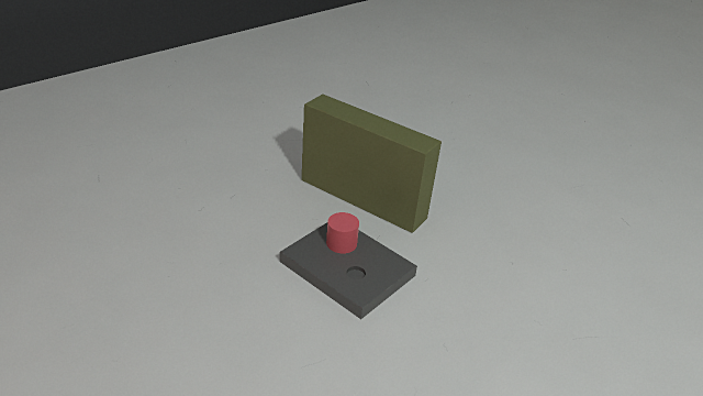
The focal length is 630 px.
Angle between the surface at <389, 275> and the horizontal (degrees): 0
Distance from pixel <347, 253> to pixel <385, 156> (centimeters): 7.6
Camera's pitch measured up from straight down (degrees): 54
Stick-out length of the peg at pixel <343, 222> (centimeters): 1.9
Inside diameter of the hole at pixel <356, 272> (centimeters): 1.3
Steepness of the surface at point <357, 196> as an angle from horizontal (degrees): 90
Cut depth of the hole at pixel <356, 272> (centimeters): 0.3
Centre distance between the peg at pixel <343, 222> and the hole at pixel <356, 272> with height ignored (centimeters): 3.1
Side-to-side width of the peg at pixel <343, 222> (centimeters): 2.2
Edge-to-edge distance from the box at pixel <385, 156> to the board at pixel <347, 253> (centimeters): 2.9
